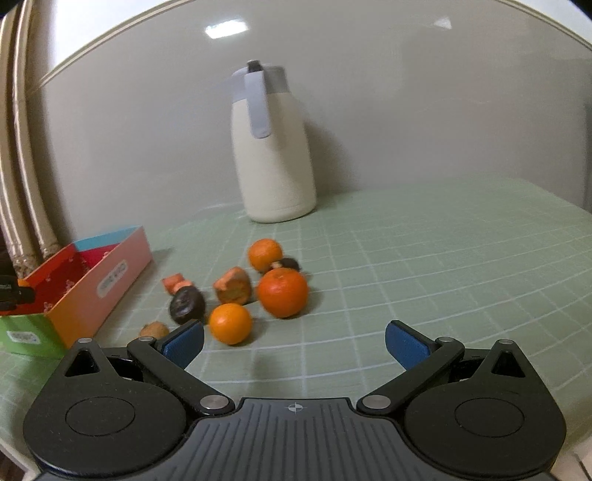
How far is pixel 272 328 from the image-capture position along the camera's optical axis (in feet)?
0.72

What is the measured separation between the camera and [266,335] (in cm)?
21.1

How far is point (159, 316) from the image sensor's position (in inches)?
10.03

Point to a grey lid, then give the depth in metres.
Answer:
(277, 81), 0.375 metres

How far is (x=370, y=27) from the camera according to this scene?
1.382 ft

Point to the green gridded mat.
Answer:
[426,266]

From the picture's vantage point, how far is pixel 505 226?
30.8 centimetres

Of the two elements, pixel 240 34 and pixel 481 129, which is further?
pixel 481 129

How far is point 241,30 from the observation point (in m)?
0.43

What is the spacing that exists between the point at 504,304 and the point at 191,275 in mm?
341

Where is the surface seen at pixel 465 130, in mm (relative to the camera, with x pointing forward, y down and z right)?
(500, -288, 393)

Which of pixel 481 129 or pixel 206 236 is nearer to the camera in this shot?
pixel 206 236

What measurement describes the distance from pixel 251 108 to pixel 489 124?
0.56 metres

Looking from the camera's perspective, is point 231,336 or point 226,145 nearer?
point 231,336

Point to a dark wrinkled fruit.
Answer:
(187, 304)

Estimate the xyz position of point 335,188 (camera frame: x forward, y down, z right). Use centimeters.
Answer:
(57.3, -14.3, 8.8)

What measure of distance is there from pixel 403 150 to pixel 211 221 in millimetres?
426

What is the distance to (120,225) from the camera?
2.044 feet

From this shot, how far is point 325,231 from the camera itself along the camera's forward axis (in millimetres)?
388

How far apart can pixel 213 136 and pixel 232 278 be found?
0.42 metres
